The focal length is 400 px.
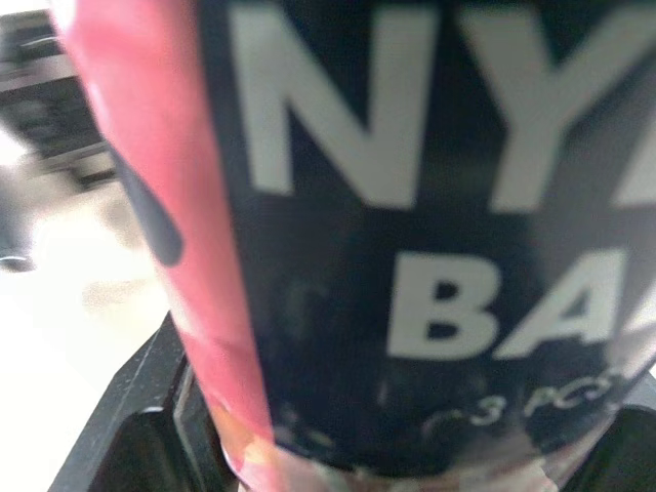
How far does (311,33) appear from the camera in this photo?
36 millimetres

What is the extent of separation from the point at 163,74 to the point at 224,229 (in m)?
0.018

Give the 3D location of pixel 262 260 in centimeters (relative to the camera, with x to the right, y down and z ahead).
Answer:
(-0.8, 0.2, 4.9)

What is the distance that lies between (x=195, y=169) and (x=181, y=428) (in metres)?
0.039

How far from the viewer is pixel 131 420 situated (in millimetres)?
56

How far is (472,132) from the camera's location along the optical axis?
4.0cm

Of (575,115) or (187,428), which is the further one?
(187,428)

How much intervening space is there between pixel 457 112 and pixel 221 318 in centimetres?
3.9

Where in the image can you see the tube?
(410,256)

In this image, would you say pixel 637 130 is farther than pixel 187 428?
No

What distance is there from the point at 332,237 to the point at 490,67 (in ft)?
0.076

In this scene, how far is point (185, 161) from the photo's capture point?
45mm

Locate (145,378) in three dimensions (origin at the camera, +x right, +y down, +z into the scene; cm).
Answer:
(-2.8, 2.0, 6.0)

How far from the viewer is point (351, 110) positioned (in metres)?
0.040

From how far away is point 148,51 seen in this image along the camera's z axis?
0.128ft

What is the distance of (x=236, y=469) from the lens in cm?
6.5

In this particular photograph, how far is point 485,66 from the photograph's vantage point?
37 millimetres
